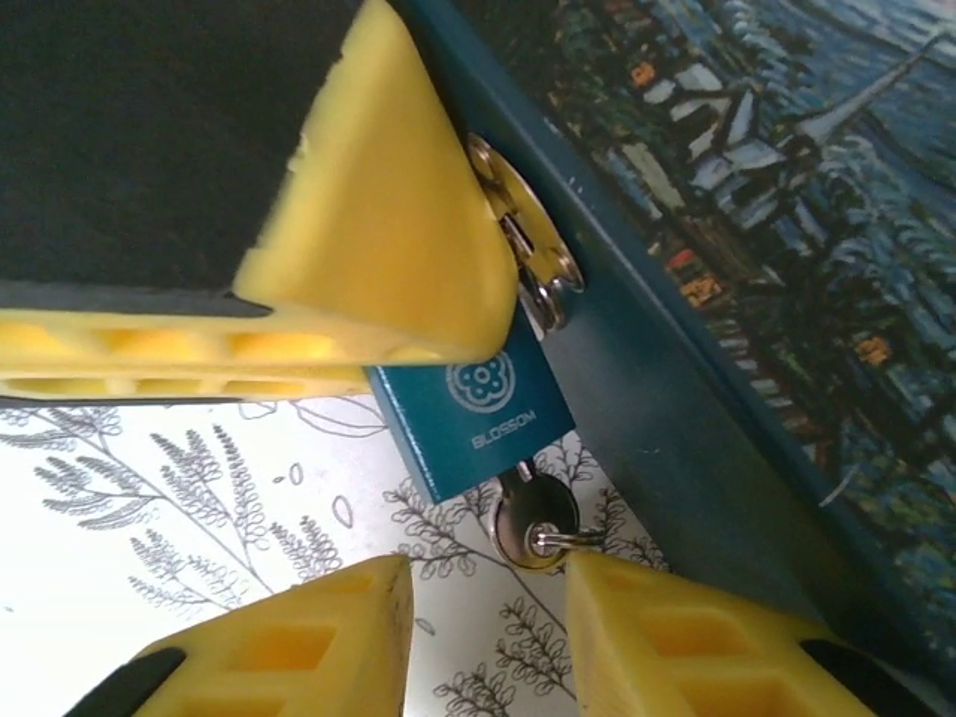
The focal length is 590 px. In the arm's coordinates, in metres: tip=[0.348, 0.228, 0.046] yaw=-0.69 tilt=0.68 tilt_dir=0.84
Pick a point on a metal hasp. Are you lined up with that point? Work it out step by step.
Metal hasp: at (548, 272)
Spot straight below the gripper: (484, 561)
Error right in the image: about 0.007 m
Error up in the image: about 0.041 m
Image right, in the arm's axes = (cos(yaw), sin(yaw)) = (cos(-0.69), sin(-0.69)) = (0.771, -0.637)
Image up, in the arm's axes = (-sin(yaw), cos(yaw)) = (0.637, 0.771)
Move = error right * image right + error up * image up = 0.007 * (0.771, -0.637) + 0.041 * (0.637, 0.771) = (0.032, 0.027) m
Goal = tip + move = (0.348, 0.228) + (0.032, 0.027) = (0.380, 0.255) m
Distance to move = sqrt(0.032^2 + 0.027^2) = 0.042 m
Lined up (within 0.02 m)? 0.042 >= 0.02, so no
